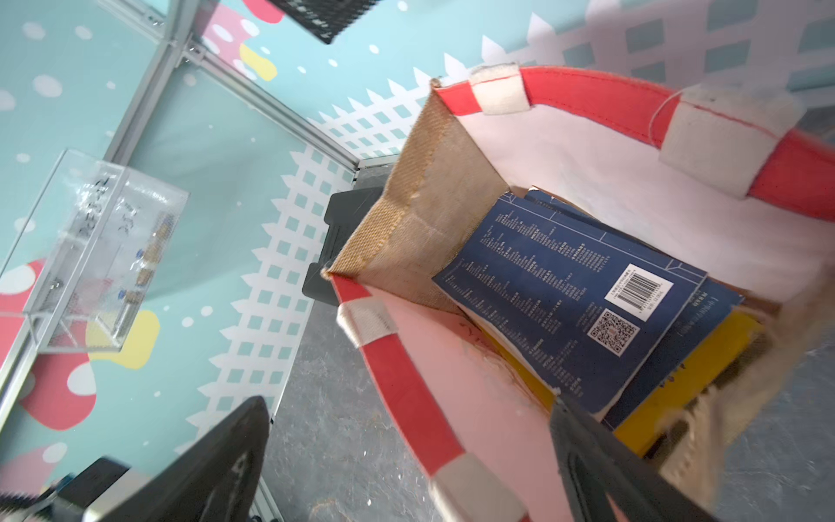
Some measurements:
**Question:** The canvas bag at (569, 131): offset from the fingertips, in the hand frame?
**Answer:** Shift 108 mm right, 68 mm up and 155 mm forward.

**Question:** The blue book at (581, 296) left of the gripper? Return a boolean.
**Answer:** False

**Question:** Quick check: fingertips to the blue book at (581, 296), along the approach axis, how far?
**Answer:** 142 mm in the pointing direction.

